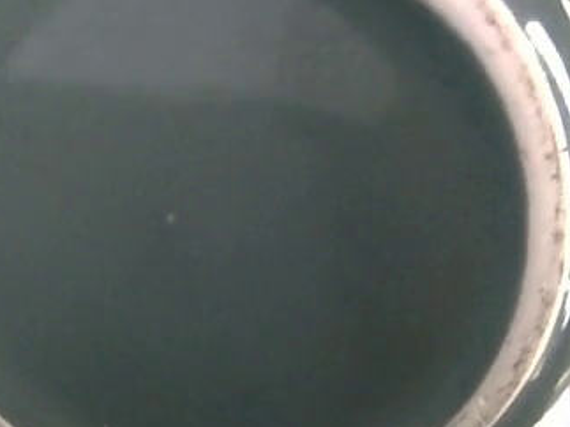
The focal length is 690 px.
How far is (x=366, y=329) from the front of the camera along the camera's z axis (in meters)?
0.072

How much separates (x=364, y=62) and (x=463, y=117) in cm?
1.0

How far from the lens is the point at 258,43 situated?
66 millimetres

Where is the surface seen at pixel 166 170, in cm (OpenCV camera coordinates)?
(-1.2, -0.4, 6.9)

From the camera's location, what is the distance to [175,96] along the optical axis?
0.068 meters

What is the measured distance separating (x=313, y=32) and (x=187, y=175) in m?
0.018

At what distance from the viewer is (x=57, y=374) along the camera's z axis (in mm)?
74

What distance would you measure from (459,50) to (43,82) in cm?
3.9

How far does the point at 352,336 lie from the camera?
0.072 meters

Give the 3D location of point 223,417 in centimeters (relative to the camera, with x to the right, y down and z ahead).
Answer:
(-0.7, 2.3, 7.5)

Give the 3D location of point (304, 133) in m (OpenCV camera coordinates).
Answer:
(0.002, -0.008, 0.068)

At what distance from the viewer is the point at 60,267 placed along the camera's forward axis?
0.071 metres

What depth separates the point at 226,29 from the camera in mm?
66

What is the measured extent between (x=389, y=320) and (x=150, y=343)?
0.025m

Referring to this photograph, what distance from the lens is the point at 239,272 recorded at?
7.1 centimetres

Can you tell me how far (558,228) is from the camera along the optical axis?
0.217 feet

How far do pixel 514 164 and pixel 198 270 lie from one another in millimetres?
32
